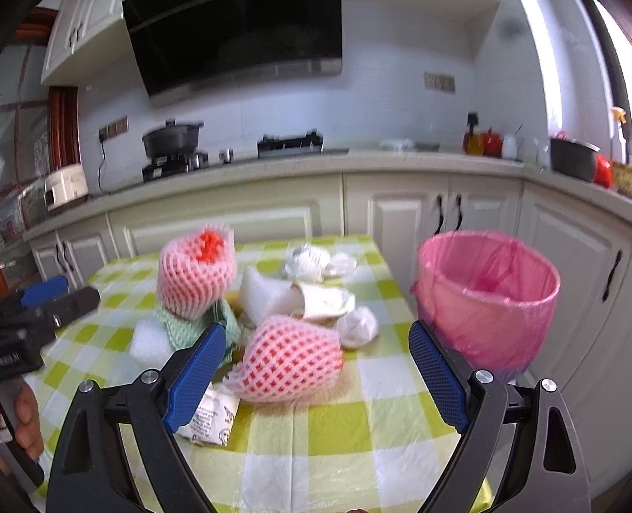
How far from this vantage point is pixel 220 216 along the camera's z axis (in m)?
0.63

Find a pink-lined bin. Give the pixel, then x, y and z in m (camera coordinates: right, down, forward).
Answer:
[487,303], at (0.189, 0.051, 0.229)

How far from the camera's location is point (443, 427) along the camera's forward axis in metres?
0.17

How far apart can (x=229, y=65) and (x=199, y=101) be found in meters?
0.26

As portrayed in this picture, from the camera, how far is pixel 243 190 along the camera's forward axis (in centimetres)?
60.0

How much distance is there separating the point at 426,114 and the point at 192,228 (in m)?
1.14

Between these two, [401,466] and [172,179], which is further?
[172,179]

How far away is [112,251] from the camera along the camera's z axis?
26.15 inches

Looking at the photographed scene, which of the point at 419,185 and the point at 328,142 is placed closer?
the point at 419,185

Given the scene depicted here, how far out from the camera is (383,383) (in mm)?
239

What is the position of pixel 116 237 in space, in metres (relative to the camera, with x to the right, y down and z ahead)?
(-0.662, -0.063, 0.645)

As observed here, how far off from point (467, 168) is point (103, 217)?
1.11 metres

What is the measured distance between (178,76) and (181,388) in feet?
4.10

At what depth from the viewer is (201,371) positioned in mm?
84

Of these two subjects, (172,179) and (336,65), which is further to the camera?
(336,65)

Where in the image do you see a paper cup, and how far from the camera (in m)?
(321, 303), 0.286 m

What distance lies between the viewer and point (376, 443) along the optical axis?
17.6cm

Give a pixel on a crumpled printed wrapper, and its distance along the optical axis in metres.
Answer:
(210,417), 0.170 metres

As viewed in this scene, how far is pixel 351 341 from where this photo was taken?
11.04 inches

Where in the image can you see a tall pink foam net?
(196, 274)

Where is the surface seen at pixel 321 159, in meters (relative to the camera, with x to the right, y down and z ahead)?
(0.013, -0.223, 0.551)
